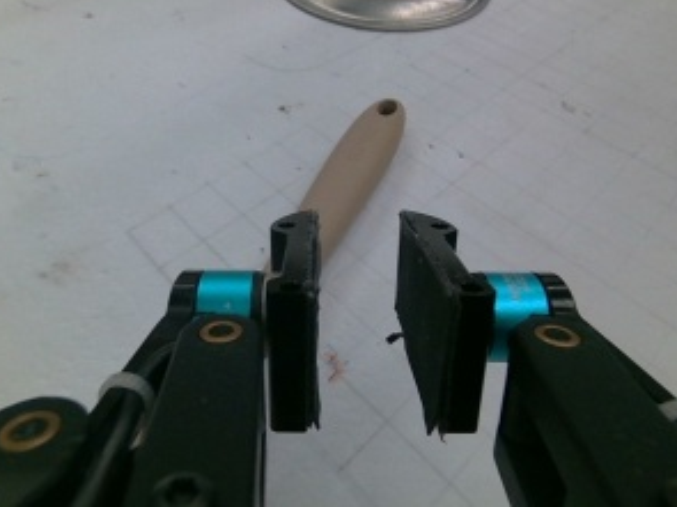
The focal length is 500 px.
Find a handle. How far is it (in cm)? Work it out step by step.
Position in the image: (352, 164)
Edges: (327, 158), (376, 189)
Apparent size = sqrt((376 - 327)^2 + (189 - 158)^2) = 58 px
Physical size: about 2.4 cm
Distance = focal length * physical size / apparent size = 500 * 2.4 / 58 = 20.7 cm
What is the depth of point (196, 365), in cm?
5.9
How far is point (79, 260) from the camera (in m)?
0.19
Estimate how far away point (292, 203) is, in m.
0.21
